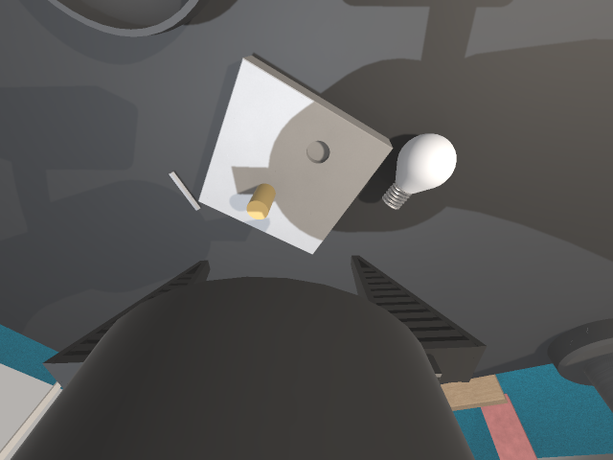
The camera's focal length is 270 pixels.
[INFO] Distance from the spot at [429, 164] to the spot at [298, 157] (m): 0.07
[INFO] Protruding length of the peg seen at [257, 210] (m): 0.02
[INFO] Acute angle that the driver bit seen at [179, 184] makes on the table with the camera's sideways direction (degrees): 67
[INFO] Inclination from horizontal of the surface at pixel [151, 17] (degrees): 67
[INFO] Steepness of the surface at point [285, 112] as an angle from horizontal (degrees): 0
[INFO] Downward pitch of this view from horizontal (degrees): 53
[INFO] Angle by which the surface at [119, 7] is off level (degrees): 66
